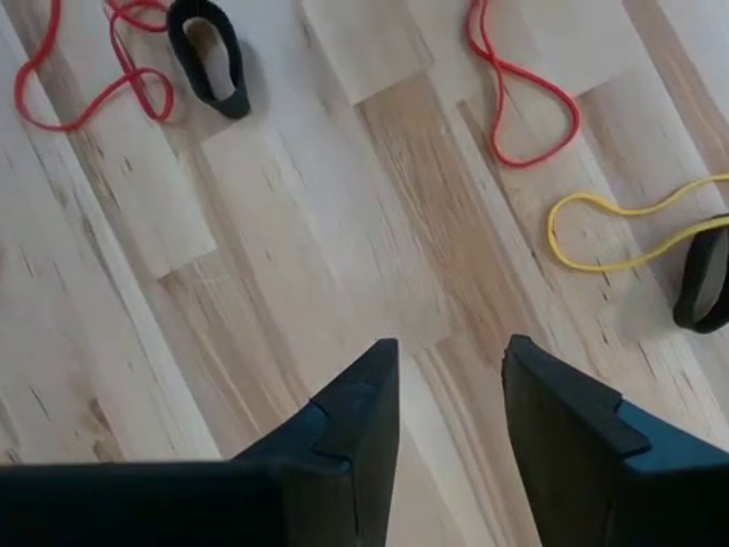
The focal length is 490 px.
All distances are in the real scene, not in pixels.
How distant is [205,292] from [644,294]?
20.7cm

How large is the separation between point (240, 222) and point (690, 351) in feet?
0.72

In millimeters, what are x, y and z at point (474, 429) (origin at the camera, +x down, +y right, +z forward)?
(73, 52, 227)

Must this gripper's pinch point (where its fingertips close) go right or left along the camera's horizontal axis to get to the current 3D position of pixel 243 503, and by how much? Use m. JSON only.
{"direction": "left", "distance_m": 0.029}

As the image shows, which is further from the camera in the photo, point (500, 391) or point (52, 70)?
point (52, 70)

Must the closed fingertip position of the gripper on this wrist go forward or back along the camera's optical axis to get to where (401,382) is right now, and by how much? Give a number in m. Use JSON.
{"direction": "forward", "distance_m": 0.124}

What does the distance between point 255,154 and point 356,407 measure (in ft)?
0.64

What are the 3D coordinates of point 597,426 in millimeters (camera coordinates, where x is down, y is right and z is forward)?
(20, 31, 63)

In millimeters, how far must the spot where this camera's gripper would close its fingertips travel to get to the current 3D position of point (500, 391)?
131

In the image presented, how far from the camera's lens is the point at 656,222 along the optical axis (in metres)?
0.21

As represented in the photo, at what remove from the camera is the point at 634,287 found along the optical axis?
8.53 inches

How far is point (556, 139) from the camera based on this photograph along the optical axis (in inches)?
8.72

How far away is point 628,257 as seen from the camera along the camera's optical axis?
217 mm

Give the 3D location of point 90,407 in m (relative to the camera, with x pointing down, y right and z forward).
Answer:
(0.066, -0.133, 0.252)

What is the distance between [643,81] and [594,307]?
0.11m

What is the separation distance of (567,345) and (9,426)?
274 millimetres

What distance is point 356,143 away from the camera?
23.4 centimetres

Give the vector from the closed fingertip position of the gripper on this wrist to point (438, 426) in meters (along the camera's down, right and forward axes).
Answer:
(0.053, 0.014, 0.122)

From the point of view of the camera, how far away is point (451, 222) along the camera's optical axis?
0.749 feet

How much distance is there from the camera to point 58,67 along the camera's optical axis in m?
0.25

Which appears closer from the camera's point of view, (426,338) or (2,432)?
(426,338)

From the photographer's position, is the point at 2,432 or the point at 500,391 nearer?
the point at 500,391

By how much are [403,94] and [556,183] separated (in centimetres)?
8.3

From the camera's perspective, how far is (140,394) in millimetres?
249

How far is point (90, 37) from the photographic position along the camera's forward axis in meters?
0.25
